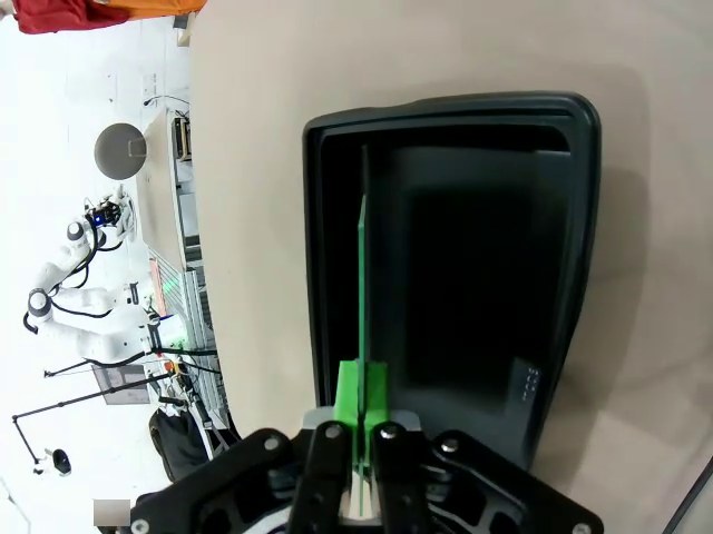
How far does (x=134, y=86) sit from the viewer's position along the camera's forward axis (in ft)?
7.95

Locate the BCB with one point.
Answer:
(362, 278)

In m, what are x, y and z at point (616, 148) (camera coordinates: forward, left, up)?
(0.103, -0.083, 0.041)

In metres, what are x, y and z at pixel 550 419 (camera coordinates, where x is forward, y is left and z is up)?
(0.141, -0.079, -0.058)

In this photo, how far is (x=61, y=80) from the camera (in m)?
2.08

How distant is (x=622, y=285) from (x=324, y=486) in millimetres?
109

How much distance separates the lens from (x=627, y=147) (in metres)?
0.10

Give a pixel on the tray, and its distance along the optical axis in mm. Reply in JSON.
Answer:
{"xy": [468, 278], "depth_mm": 162}

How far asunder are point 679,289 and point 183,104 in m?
3.25

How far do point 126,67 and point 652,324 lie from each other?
3313 mm

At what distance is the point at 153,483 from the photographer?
2576 millimetres

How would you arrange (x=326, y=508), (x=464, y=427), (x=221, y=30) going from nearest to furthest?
(x=326, y=508) < (x=464, y=427) < (x=221, y=30)

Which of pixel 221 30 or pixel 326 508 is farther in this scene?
pixel 221 30

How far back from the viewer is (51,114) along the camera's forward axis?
2.09 metres

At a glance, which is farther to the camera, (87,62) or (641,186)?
(87,62)

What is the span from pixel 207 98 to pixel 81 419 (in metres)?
2.85

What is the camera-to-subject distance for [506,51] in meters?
0.12

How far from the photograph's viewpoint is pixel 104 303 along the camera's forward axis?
1.93 m

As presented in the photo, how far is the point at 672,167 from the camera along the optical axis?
0.291ft
